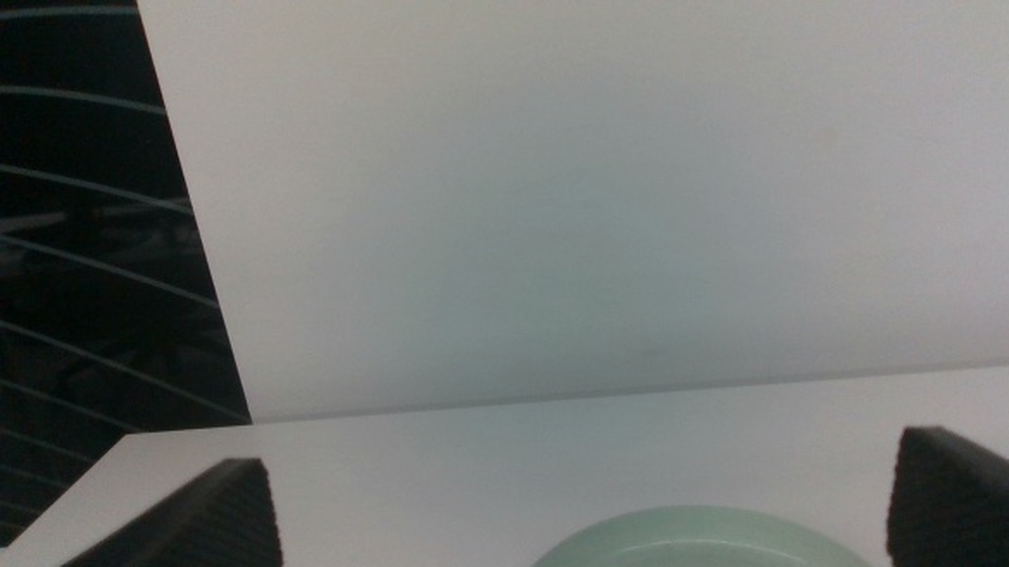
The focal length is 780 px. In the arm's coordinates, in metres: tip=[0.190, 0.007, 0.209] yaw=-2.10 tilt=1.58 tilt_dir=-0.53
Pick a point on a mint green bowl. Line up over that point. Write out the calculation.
Mint green bowl: pixel (676, 562)
Spot straight below the gripper: below the image
Gap right in the image ≈ 0.046 m
Gap up in the image ≈ 0.230 m
Image right, in the arm's axes = (cos(yaw), sin(yaw)) = (cos(-2.10), sin(-2.10)) = (-0.505, -0.863)
Image up, in the arm's axes = (-sin(yaw), cos(yaw)) = (0.863, -0.505)
Move = gap right × image right + gap up × image up = 0.046 × (-0.505, -0.863) + 0.230 × (0.863, -0.505) = (0.175, -0.156) m
Target = tip + move = (0.190, 0.007) + (0.175, -0.156) = (0.365, -0.149) m
Length of the move = √(0.175² + (-0.156)²) = 0.234 m
Lined up before the move (within 0.02 m)? 0.234 ≥ 0.02, so no
